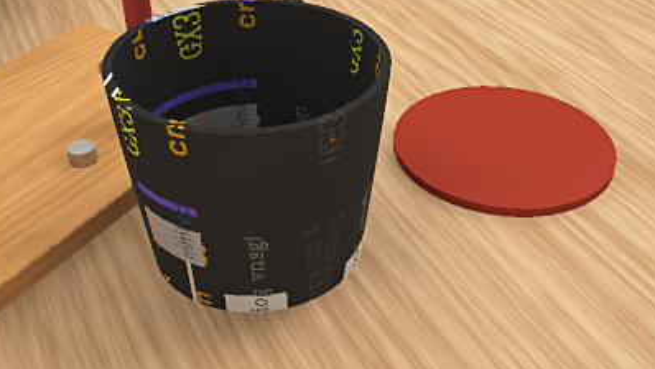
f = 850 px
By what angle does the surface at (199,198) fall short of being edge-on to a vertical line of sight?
6°
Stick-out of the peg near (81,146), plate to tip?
6 mm
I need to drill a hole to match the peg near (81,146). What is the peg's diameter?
11 mm
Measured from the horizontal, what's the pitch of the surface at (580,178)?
0°
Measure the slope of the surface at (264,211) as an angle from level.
84°
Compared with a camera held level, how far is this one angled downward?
36°
